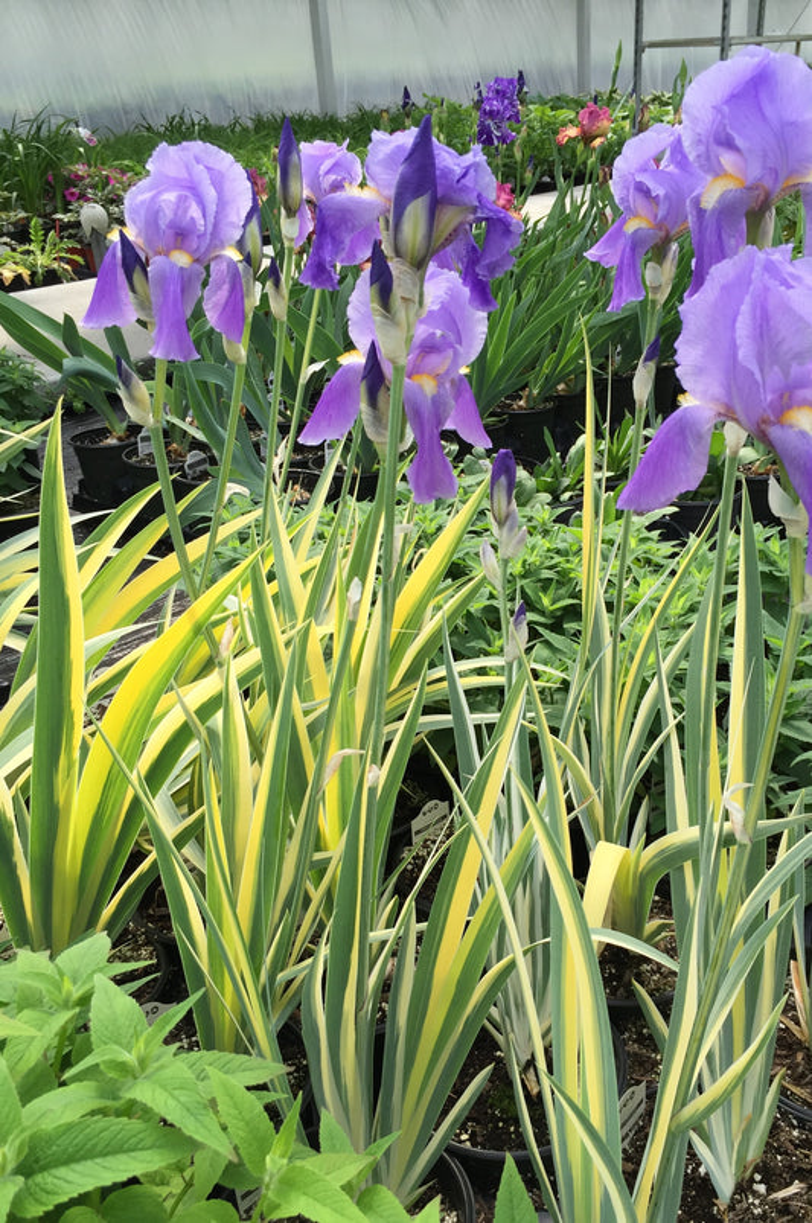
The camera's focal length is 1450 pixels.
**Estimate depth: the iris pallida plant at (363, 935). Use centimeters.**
99.6

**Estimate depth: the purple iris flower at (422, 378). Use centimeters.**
100.3

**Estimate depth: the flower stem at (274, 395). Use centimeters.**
122.2

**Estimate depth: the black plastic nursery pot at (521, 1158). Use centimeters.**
108.5

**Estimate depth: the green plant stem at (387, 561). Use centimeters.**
89.3

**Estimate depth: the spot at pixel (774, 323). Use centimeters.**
75.9

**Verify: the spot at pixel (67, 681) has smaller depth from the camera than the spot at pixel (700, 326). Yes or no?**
No

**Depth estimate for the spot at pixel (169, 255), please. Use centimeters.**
116.2

